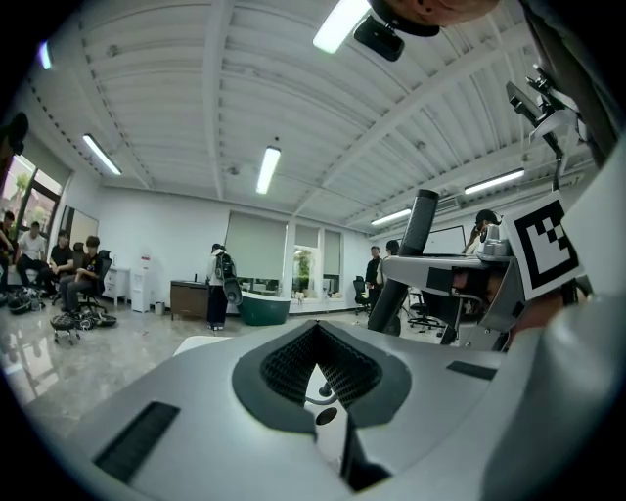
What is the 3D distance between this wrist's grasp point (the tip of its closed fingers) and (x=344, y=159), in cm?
241.5

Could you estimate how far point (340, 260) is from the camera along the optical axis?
4733 millimetres

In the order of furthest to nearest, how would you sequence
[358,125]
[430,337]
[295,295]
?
[295,295]
[430,337]
[358,125]

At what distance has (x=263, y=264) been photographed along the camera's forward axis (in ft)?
12.09

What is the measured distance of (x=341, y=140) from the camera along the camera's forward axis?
5.883 ft

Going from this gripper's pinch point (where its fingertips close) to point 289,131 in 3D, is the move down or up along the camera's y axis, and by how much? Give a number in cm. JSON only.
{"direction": "up", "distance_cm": 163.1}

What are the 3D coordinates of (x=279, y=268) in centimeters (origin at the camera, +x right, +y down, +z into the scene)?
(-95.8, 53.9, 388.3)

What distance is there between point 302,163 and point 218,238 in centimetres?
256.5

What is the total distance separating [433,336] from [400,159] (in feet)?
10.36

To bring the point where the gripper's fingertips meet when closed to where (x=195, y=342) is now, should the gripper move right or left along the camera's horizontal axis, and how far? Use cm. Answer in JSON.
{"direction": "left", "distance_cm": 77.4}

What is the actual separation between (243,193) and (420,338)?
4774 mm

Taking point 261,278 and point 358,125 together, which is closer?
point 358,125

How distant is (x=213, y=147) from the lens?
5.284 feet

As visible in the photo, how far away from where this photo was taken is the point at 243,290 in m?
3.37

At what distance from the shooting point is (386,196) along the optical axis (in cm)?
314.1

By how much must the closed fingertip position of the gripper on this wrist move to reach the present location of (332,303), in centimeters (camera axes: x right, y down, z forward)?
(51.1, 162.3, 418.8)

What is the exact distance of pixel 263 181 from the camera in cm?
226.3

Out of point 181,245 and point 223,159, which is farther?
point 181,245

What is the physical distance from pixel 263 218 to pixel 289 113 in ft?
9.07

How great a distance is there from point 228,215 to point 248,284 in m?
1.79

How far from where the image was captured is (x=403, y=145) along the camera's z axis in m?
1.70

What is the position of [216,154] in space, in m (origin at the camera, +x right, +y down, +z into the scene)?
(-1.516, -1.461, 1.802)

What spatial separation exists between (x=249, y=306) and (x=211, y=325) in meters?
0.80

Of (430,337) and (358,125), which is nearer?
(358,125)

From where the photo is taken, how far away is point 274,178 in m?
2.73

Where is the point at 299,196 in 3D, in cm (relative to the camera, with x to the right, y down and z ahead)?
(-36.3, -125.8, 341.4)

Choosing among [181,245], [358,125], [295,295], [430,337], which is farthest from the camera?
[295,295]
